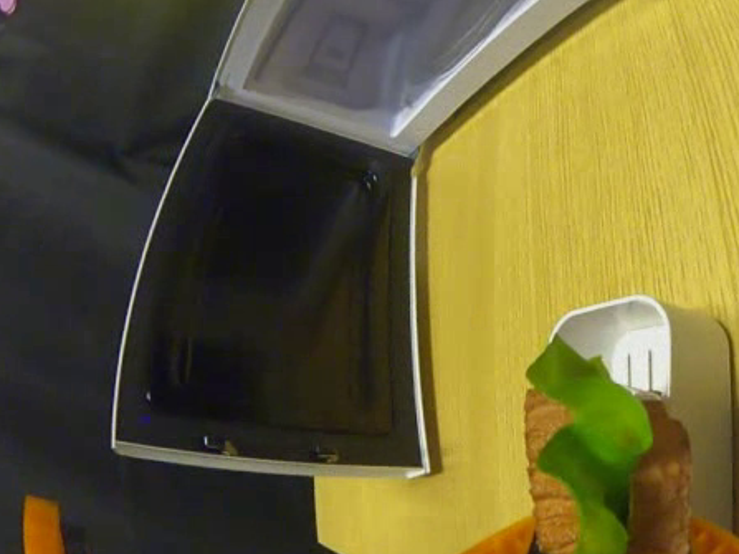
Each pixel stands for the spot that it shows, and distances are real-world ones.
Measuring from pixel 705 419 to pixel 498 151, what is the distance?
0.295 metres

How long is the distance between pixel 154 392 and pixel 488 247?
10.23 inches

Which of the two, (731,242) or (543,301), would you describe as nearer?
(731,242)

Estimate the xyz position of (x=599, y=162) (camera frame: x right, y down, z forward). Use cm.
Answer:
(13.1, -7.9, 28.4)

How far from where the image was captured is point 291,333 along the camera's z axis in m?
0.385

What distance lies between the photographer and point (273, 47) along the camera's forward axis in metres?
0.427

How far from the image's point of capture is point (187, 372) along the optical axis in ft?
1.114

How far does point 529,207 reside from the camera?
33.8 centimetres

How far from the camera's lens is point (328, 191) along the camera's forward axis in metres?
0.476

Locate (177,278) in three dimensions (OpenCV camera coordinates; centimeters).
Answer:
(-14.5, 0.0, 37.7)

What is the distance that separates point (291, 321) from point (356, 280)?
0.227 feet

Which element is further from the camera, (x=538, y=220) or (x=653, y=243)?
(x=538, y=220)

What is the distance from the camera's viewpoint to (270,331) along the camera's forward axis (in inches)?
14.98

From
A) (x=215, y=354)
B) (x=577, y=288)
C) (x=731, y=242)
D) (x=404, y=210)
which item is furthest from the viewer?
(x=404, y=210)

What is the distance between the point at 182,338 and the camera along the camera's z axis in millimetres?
353

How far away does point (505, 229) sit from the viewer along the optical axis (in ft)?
1.176

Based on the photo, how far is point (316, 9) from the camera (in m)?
0.388

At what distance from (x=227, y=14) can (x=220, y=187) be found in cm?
50.7

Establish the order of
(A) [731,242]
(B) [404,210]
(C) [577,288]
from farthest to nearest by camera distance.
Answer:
(B) [404,210] → (C) [577,288] → (A) [731,242]

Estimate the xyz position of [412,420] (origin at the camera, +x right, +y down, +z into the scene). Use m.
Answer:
(0.027, 0.117, 0.373)

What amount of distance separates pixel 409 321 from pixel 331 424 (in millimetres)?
115

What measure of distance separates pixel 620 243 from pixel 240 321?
0.263 metres
